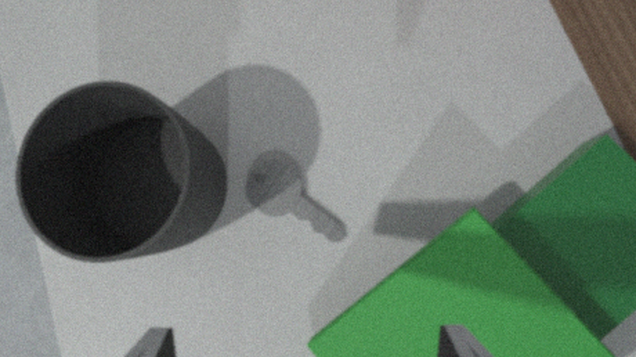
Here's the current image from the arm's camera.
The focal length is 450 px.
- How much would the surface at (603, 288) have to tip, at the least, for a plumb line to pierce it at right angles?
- 0 degrees
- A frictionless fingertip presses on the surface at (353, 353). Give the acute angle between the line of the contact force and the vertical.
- 16 degrees
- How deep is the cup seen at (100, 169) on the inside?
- 37mm
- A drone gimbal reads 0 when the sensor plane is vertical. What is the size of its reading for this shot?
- 83 degrees
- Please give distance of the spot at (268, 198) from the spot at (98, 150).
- 63mm
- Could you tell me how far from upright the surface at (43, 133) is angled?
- 0 degrees
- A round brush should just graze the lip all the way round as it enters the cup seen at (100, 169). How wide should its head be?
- 48mm
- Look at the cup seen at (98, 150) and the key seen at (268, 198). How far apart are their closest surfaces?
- 7mm
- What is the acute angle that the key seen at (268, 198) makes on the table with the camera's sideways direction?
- 37 degrees
